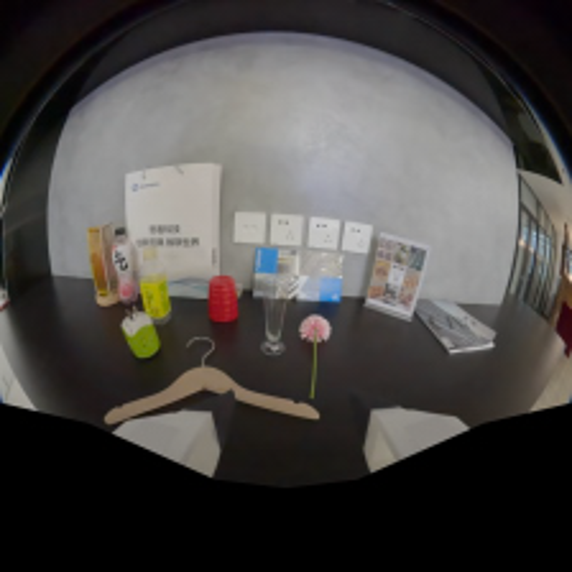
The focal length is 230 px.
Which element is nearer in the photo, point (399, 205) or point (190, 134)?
point (190, 134)

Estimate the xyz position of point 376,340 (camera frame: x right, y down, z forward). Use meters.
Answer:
(0.205, 0.121, 0.467)

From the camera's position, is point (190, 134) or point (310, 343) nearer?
point (310, 343)

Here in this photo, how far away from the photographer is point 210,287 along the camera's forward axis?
1.534 feet

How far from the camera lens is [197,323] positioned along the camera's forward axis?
0.476 metres

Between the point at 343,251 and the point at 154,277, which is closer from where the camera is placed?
the point at 154,277

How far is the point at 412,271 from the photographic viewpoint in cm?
53.8

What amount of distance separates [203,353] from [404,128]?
2.660 ft

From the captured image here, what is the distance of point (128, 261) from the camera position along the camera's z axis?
0.467m

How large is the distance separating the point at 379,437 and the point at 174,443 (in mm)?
89

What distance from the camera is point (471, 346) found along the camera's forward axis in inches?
16.51

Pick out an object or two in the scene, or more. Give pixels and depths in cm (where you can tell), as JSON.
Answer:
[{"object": "white standing card", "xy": [172, 220], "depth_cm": 48.1}, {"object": "red ribbed cylinder", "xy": [223, 300], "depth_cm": 47.0}, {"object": "thin green stem", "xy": [315, 346], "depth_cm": 42.7}, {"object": "clear stemmed glass", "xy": [274, 320]}, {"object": "taller yellow-green container", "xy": [157, 297], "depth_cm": 41.6}, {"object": "metal hook", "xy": [208, 386], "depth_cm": 30.2}]

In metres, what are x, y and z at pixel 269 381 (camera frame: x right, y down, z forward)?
(-0.027, 0.153, 0.340)

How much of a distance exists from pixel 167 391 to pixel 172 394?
0.034ft

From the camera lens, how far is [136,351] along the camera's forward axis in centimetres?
31.6

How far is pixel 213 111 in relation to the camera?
457 millimetres

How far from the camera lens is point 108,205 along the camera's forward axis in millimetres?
538

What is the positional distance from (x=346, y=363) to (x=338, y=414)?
0.408 feet
